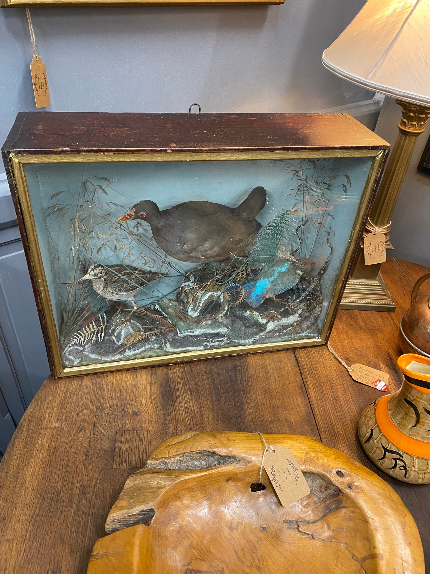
What depth would a depth sensor at the camera report for the kraft paper price tag at pixel x=285, y=475 in mm? Roughly is fine. 956
Can I get the width of the kraft paper price tag at pixel x=285, y=475 in mm? Roughly is fine. 48
Based on this photo, what's the distance between the taxidermy moorhen at pixel x=202, y=227 and the twine loop at pixel x=32, y=35 in mm? Roughly is fine. 453
